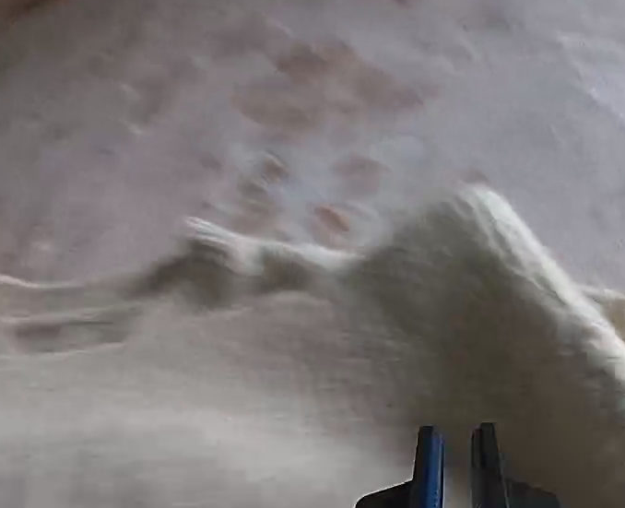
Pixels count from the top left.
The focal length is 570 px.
Seen from the camera, the spot at pixel (44, 367) lies at a depth of ten inches.
The vector from the sweater located at (131, 470) to the spot at pixel (320, 401) has a length of three inches.
The camera is separated from the sweater located at (131, 470) by seven inches.
The actual distance between the spot at pixel (274, 493) and the spot at pixel (80, 297) is close to seven inches.
The spot at pixel (347, 351) has a depth from the camera of seven inches.
Of the spot at pixel (337, 268) and the spot at pixel (274, 493), the camera is farther from the spot at pixel (337, 268).
